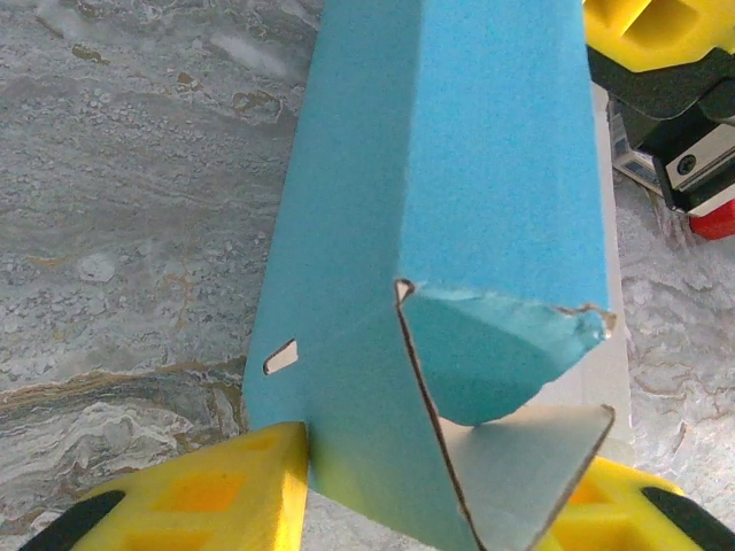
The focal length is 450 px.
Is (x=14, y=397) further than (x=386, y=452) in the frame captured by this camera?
Yes

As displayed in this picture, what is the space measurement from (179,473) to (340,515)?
11.5 cm

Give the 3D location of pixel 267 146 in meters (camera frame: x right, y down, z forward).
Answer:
(-0.045, -0.056, 0.192)

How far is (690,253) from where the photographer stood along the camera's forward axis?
33.9 centimetres

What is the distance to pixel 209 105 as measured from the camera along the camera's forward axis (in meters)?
0.184

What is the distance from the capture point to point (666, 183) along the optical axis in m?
0.134

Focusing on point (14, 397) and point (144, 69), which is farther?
point (144, 69)

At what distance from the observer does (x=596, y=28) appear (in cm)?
9.6

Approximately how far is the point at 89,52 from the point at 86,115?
0.027 m

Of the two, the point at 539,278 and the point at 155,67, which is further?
the point at 155,67

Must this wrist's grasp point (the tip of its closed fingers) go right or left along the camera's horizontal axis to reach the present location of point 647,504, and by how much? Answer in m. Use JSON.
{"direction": "right", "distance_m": 0.035}

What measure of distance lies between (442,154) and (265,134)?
154 millimetres

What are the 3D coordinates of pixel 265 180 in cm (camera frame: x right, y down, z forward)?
(-4.5, -4.0, 18.8)

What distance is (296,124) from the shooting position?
20.2cm

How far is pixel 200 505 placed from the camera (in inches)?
2.70

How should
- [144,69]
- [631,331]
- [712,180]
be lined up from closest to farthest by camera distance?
[712,180] → [144,69] → [631,331]

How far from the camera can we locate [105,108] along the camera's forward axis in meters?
0.164

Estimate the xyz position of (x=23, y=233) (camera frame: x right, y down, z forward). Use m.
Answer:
(-0.112, -0.014, 0.143)

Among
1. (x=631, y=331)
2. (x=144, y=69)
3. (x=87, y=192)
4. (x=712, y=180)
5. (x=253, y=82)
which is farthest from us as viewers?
(x=631, y=331)

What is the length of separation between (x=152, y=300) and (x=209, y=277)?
2.1 cm

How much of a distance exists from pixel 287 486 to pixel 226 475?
10mm

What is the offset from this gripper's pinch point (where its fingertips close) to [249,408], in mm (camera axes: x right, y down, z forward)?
(-43, 10, 60)

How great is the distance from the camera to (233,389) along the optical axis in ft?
0.528

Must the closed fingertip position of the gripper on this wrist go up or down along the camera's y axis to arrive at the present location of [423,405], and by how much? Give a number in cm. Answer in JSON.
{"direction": "up", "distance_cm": 2.0}

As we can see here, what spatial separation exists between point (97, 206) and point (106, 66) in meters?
0.057

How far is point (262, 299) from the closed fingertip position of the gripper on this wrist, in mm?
89

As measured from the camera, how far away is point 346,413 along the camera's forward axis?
0.072 metres
